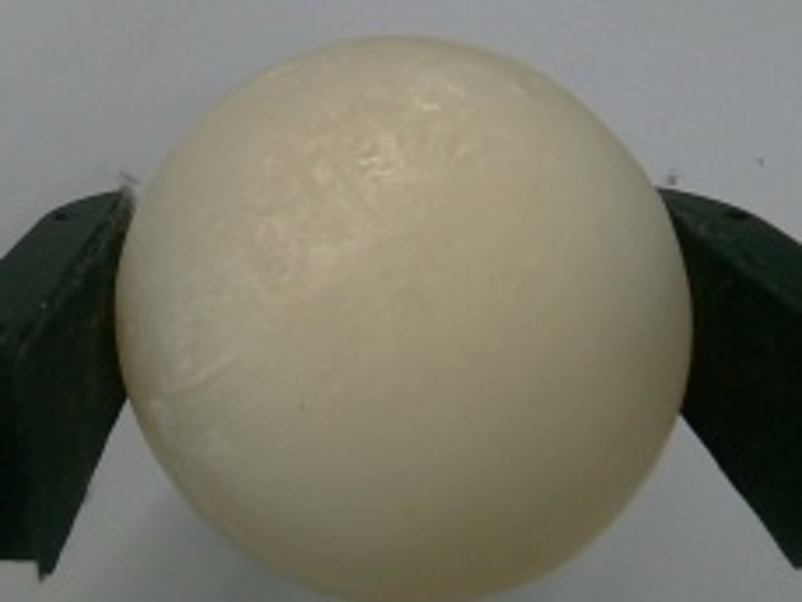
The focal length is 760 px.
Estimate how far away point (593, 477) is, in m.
0.07
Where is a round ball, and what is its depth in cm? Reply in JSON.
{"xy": [401, 292], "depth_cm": 7.2}
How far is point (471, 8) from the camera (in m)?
0.21
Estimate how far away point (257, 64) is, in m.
0.20
